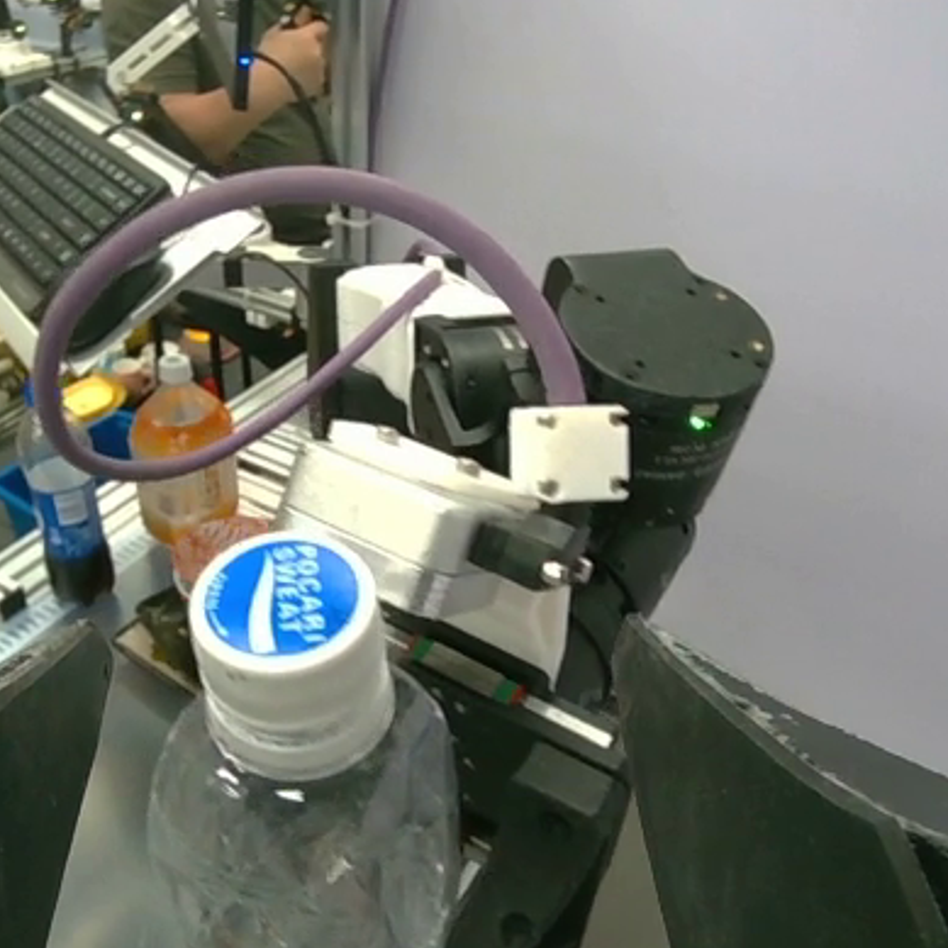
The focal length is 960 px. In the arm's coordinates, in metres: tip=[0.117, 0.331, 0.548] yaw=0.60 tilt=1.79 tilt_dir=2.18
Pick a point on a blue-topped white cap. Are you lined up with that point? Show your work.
Blue-topped white cap: pixel (291, 615)
Going straight down, the gripper lands at: (360, 642)
Error right in the picture ≈ -0.012 m
Error up in the picture ≈ 0.001 m
Picture right, in the arm's axes = (cos(yaw), sin(yaw)) = (cos(0.60), sin(0.60)) = (0.825, 0.565)
Picture up, in the arm's axes = (-sin(yaw), cos(yaw)) = (-0.565, 0.825)
Move = error right × picture right + error up × picture up = -0.012 × (0.825, 0.565) + 0.001 × (-0.565, 0.825) = (-0.010, -0.006) m
New position = tip + move = (0.117, 0.331) + (-0.010, -0.006) = (0.107, 0.325) m
Distance to move = √((-0.010)² + (-0.006)²) = 0.012 m
Lined up (within 0.02 m)? 0.012 < 0.02, so yes
